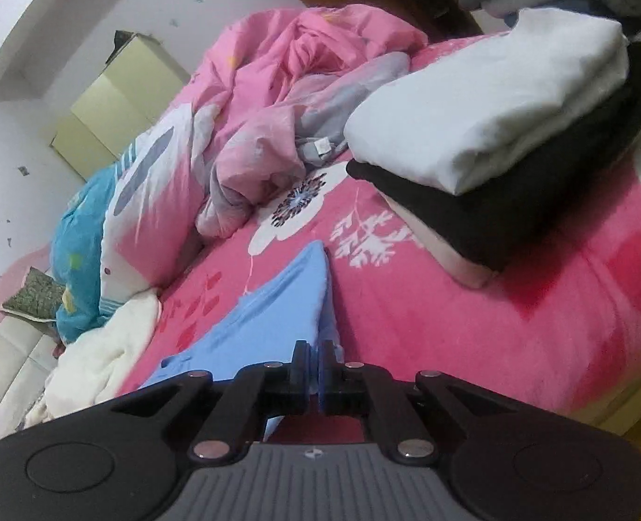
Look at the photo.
> Which is the more distant of the point at column 543, row 28 and the point at column 517, row 411? Reply in plain English.
Comparing the point at column 543, row 28 with the point at column 517, row 411, the object at greater depth is the point at column 543, row 28.
> From this vantage point, how far off is the point at column 391, row 3? Reply in plain English.
The depth of the point at column 391, row 3 is 205.0 cm.
> what depth is the point at column 540, row 101 at
Reply in plain English.
The camera's distance to the point at column 540, row 101 comes out to 15.6 cm.
> Are the camera and the point at column 486, row 397 more than 3 cm apart? (yes/no)
yes
> Given the point at column 260, row 206 and the point at column 305, row 303, return the one farther from the camera. Reply in plain English.
Between the point at column 260, row 206 and the point at column 305, row 303, the object deeper in the scene is the point at column 260, row 206.
> How far is the point at column 391, row 3 away from the point at column 543, row 28? Reply in plain English.
From the point at column 391, row 3 to the point at column 543, row 28 it is 257.1 cm.
> How far would I have to move to get from the point at column 305, row 303 to the point at column 540, row 101 in a straight line? Reply in plain English.
The point at column 540, row 101 lies at a distance from the point at column 305, row 303 of about 23.9 cm.
